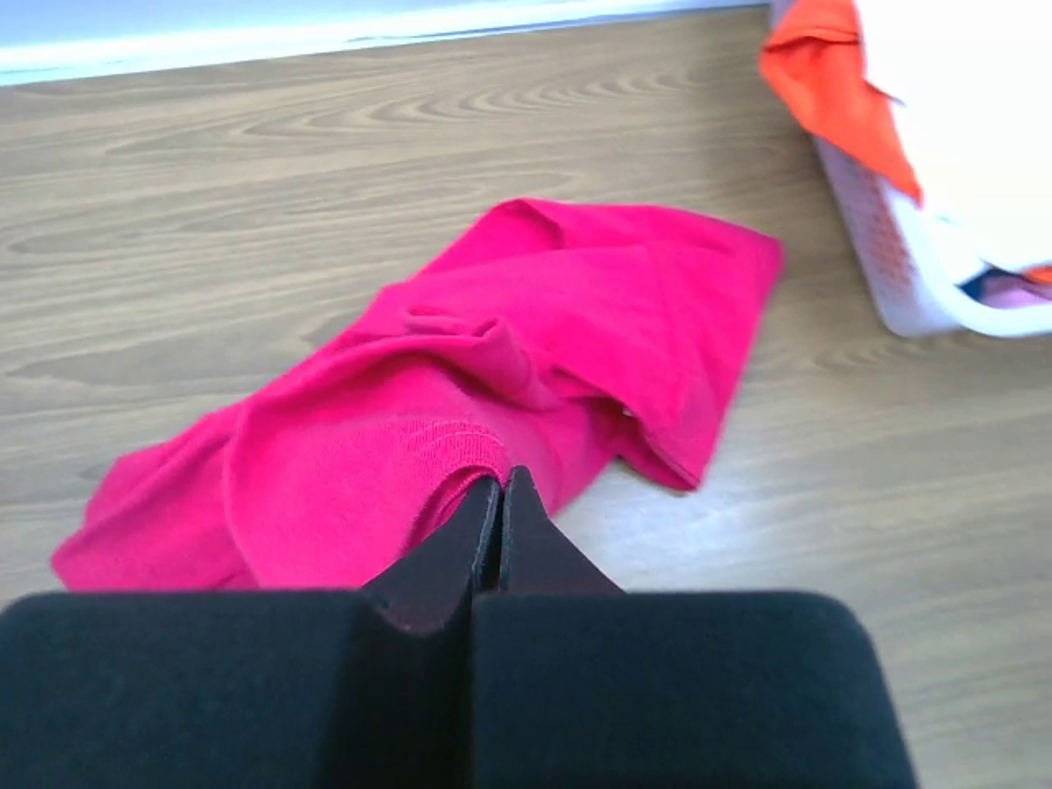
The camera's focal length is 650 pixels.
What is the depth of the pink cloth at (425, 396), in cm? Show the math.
True size ≈ 41.9 cm
Edges: (96, 493), (766, 296)
Size in pixels = √((766 - 96)² + (493 - 296)²) = 698 px
Distance = focal length × true size / size in pixels = 650 × 41.9 / 698 = 39.0 cm
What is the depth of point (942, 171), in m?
0.359
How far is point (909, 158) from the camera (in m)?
0.341
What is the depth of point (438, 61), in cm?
48.7
